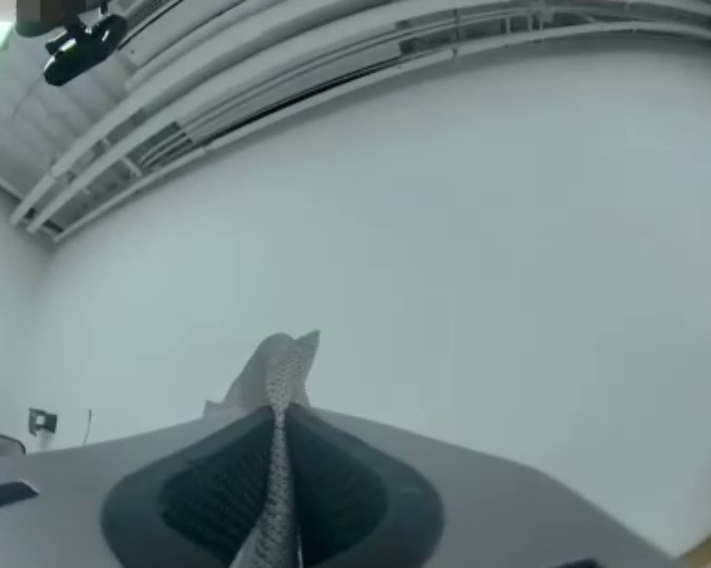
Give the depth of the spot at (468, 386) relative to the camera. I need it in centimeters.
64.0

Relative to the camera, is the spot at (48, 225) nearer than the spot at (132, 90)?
nope

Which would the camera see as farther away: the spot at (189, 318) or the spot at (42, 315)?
spot at (42, 315)

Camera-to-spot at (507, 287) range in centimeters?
72.3

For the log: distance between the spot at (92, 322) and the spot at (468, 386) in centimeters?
176.5

